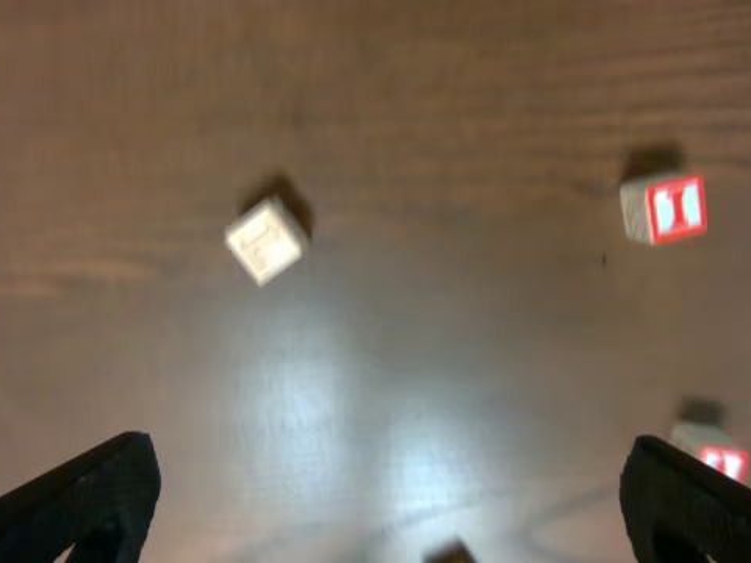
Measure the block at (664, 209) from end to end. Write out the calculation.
Actual size ≈ 3.5 cm
Endpoints: (660, 176), (668, 243)
Apparent size = √((668 − 660)² + (243 − 176)²) = 67 px
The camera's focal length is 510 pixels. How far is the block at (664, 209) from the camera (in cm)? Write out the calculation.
Depth = focal length × actual size ÷ apparent size = 510 × 3.5 ÷ 67 = 26.6 cm
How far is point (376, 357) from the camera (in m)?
0.307
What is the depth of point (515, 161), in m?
0.283
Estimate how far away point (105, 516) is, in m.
0.080
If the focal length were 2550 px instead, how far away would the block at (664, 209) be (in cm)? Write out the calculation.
Depth = focal length × actual size ÷ apparent size = 2550 × 3.5 ÷ 67 = 133.2 cm
